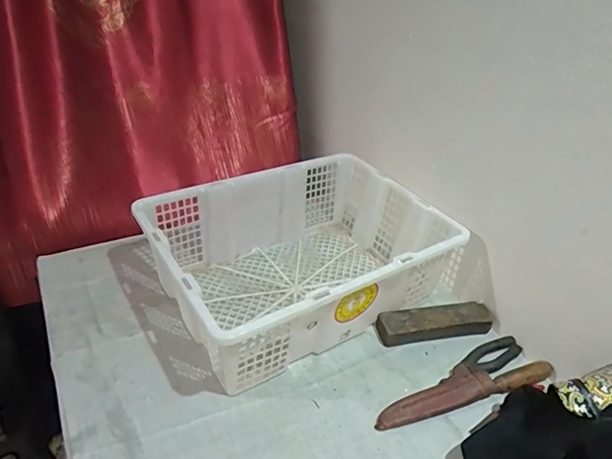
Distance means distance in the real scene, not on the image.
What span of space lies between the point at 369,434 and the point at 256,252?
16.76 inches

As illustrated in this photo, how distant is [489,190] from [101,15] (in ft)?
2.413

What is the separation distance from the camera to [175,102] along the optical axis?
1.048 metres

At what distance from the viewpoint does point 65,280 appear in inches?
33.20

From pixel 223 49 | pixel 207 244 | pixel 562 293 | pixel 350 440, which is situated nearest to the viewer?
pixel 350 440

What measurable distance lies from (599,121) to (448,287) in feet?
1.326

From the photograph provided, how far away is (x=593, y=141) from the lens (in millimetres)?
613

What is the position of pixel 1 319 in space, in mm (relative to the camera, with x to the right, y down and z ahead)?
(-707, 208, 1099)

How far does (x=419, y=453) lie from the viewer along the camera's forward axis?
0.641m

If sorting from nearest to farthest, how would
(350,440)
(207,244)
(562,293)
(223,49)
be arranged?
(350,440) → (562,293) → (207,244) → (223,49)

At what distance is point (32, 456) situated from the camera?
1.226 meters

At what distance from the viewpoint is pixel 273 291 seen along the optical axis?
87.2 cm

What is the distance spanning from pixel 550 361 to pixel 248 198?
0.589 meters

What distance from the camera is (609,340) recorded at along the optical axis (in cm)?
66.2

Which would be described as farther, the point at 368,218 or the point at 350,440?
the point at 368,218

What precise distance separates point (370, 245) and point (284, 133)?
35.5 cm

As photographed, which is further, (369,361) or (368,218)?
(368,218)

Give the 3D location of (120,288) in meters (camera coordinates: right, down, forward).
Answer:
(-0.329, 0.104, 0.838)

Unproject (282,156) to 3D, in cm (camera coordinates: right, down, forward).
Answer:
(-5.9, -17.9, 115.4)

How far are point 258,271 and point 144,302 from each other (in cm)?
21.6

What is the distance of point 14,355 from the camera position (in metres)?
1.135

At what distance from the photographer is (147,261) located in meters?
0.928

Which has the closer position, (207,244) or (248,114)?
(207,244)
